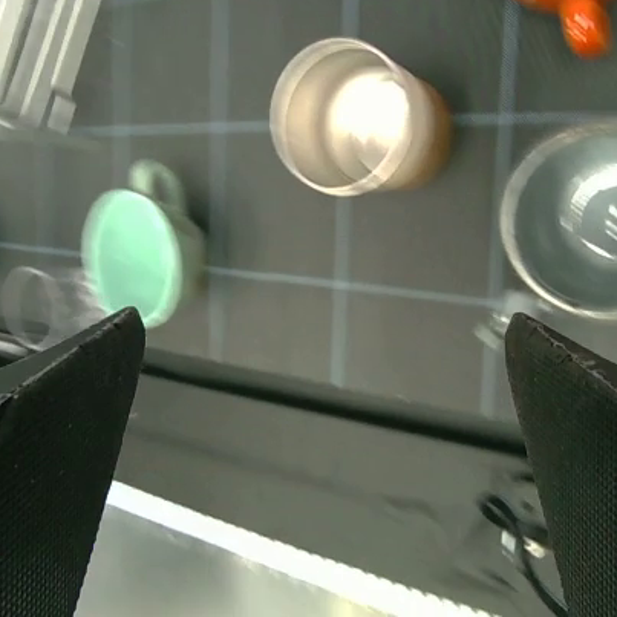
* **the mint cup offset from the fingertips along pointing direction:** 215 millimetres
* **the mint cup horizontal offset from tool tip:** 145 millimetres left
